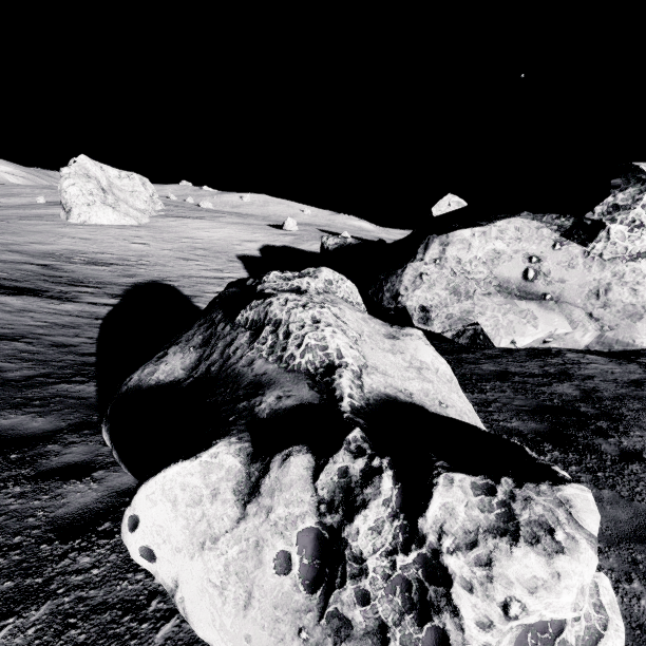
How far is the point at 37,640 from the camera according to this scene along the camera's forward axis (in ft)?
7.70

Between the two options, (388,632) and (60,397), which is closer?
(388,632)

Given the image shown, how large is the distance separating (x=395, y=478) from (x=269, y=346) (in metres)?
2.26

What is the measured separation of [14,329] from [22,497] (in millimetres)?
9146

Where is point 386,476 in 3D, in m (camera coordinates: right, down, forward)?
(0.39, 0.93, 2.03)

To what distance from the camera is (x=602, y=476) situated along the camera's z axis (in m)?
5.55

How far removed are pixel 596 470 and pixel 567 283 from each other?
8828mm

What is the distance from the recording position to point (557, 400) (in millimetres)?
8974

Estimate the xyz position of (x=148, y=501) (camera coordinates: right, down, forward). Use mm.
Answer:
(-1315, 1347, 2515)

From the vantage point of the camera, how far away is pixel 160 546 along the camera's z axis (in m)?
2.44

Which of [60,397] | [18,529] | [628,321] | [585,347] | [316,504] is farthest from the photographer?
[585,347]

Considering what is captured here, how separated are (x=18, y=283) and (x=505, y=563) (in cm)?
2157

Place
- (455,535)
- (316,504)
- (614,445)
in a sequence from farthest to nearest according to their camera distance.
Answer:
(614,445) > (316,504) > (455,535)

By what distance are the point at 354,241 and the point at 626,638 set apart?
19246 mm

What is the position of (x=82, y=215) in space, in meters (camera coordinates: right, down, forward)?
(-26.85, -11.95, 37.85)

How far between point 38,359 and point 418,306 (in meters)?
12.5

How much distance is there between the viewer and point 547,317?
12386 millimetres

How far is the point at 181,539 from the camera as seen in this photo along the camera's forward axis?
240 centimetres

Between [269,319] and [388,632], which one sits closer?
[388,632]

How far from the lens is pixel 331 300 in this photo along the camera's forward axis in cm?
523

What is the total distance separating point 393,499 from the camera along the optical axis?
6.37 feet

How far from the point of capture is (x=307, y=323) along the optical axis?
3900 millimetres

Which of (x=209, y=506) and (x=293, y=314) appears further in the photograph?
(x=293, y=314)
